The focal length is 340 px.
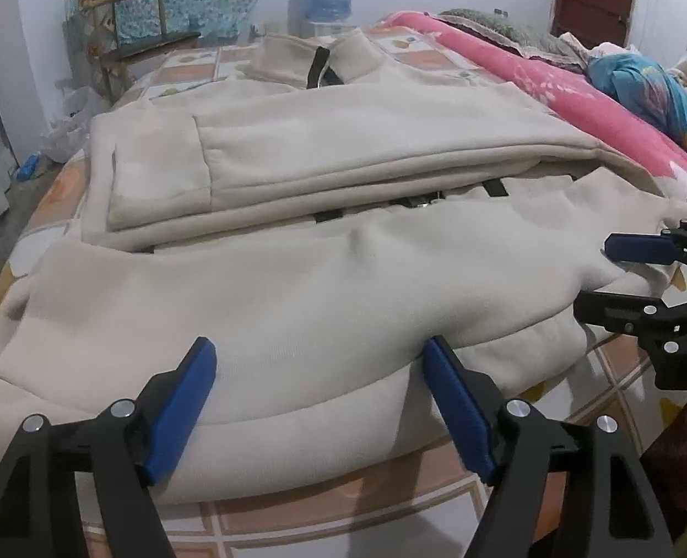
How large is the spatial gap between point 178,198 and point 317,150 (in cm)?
9.5

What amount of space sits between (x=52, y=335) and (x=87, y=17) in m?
1.96

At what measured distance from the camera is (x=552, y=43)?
666 mm

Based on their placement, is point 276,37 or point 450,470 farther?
point 276,37

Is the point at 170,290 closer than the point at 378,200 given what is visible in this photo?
Yes

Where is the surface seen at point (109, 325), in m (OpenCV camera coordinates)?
(-0.105, 0.023, 0.126)

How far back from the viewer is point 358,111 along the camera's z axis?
0.877ft

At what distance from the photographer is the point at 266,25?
157.0cm

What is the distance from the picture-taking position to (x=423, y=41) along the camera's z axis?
53.7 cm

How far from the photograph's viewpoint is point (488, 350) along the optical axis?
0.12 metres

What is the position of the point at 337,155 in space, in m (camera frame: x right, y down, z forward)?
(-0.003, -0.077, 0.202)

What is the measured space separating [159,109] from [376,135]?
20.7 cm

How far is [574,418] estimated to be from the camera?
0.404ft

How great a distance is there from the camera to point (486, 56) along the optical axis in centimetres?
48.5

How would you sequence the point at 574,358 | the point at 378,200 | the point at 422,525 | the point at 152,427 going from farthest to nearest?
the point at 378,200
the point at 574,358
the point at 422,525
the point at 152,427

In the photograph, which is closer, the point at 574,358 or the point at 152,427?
the point at 152,427

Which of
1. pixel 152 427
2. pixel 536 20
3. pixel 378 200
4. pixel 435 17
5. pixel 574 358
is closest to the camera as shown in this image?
pixel 152 427

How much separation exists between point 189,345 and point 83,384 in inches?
2.04

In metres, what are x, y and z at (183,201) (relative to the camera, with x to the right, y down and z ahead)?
(-0.087, -0.041, 0.166)

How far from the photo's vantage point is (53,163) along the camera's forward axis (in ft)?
3.52

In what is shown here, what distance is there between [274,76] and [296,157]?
0.598 ft

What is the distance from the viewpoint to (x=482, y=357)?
12.0 cm

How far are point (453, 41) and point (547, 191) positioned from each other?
533mm
